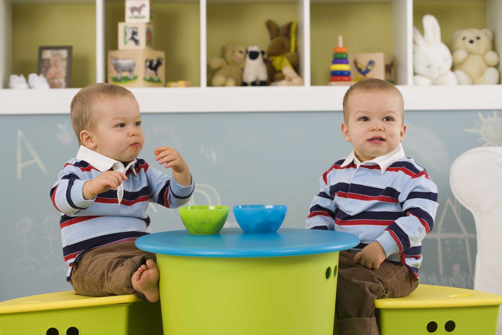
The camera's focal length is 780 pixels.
The spot at (x=27, y=59) — depth?
a. 8.13 meters
b. 4.65 meters
c. 14.20 meters
d. 2.66 meters
d
How far does the camera sit from the blue bowl at (x=260, y=217)?
a. 0.81 meters
b. 0.39 meters
c. 1.67 meters
c
Say whether the green bowl at (x=204, y=219) is located less than 0.9 meters from the camera that shot this.
a. No
b. Yes
a
the depth at the spot at (x=298, y=158)?
a. 2.46 meters
b. 0.54 meters
c. 1.48 meters
d. 0.90 meters
a
Is distance camera to the spot at (x=237, y=116) smaller than 1.5 meters?
a. Yes
b. No
b
How far do you reckon the stuffed animal with yellow cloth at (x=281, y=50) is from the wooden block with cow picture at (x=136, y=68)?
a. 0.34 meters
b. 0.50 meters
b
1.2 meters — is the wooden block with cow picture at (x=136, y=68) closer than that to the camera?
a. No
b. Yes
a
Can you tell how much farther the camera is from the white stuffed bunny at (x=431, y=55) than from the spot at (x=92, y=257)?
a. 0.17 meters
b. 0.09 meters
c. 0.35 meters
d. 0.71 meters
d
